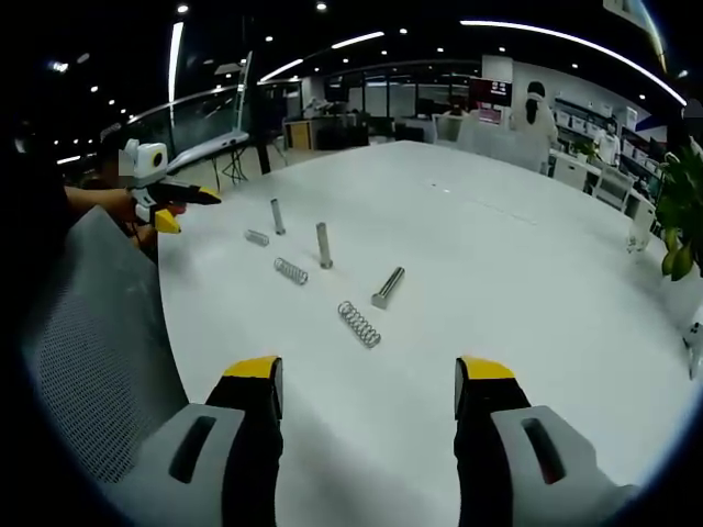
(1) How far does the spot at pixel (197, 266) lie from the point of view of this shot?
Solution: 312 millimetres
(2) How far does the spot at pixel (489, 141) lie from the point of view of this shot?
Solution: 918 millimetres
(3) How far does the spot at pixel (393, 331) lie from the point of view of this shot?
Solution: 212 millimetres
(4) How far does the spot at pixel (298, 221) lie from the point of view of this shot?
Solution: 408 millimetres
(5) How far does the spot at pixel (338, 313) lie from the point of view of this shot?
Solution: 233 millimetres
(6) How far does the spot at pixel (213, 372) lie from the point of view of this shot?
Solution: 171 millimetres
